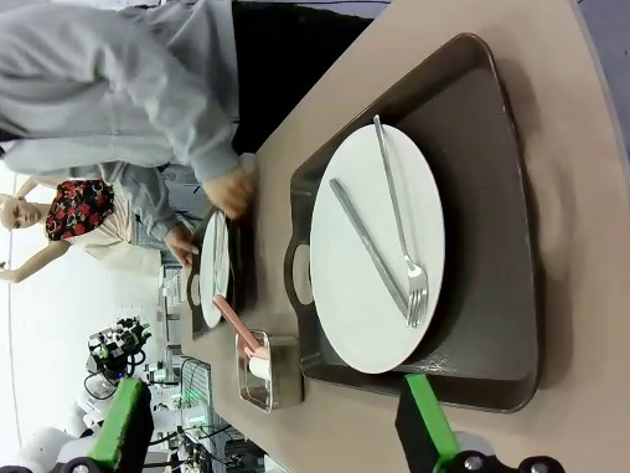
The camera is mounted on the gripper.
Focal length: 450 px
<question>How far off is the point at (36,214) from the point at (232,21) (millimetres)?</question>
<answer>I'd say 1457 mm.</answer>
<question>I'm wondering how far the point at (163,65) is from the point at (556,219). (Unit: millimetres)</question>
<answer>~585 mm</answer>
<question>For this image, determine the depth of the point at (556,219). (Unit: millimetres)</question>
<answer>Roughly 285 mm.</answer>
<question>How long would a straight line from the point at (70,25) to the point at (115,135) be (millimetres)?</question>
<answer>Straight line: 234 mm.</answer>
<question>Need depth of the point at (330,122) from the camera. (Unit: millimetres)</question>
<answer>Depth: 606 mm.</answer>
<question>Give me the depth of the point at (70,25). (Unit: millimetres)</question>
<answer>585 mm or so.</answer>
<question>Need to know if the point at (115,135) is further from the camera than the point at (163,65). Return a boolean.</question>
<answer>True</answer>
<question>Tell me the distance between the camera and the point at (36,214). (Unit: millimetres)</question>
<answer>Around 1703 mm.</answer>
